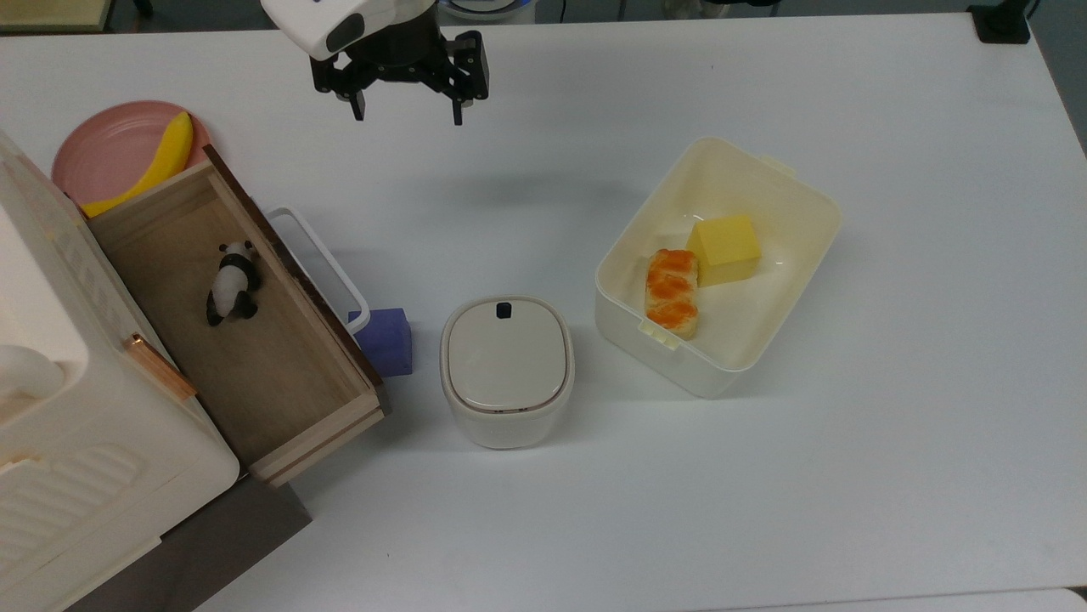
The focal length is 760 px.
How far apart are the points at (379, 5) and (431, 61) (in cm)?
11.3
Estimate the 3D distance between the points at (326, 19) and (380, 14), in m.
0.04
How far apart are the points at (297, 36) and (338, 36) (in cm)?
2.7
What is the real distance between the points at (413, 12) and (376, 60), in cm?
6.4
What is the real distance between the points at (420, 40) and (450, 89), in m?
0.08
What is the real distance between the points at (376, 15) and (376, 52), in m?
0.06
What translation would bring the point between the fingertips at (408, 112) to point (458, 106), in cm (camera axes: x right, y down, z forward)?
4.9, 0.0, -2.3
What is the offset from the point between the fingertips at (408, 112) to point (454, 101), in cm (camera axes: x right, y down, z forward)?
4.8, 0.0, -3.9
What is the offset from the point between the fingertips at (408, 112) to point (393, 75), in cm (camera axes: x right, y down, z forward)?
-0.1, -1.4, -6.9
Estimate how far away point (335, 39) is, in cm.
52.1
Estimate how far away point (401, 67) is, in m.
0.64
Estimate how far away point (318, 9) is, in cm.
50.8
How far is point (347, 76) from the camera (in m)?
0.67
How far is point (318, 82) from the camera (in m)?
0.66
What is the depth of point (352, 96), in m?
0.68
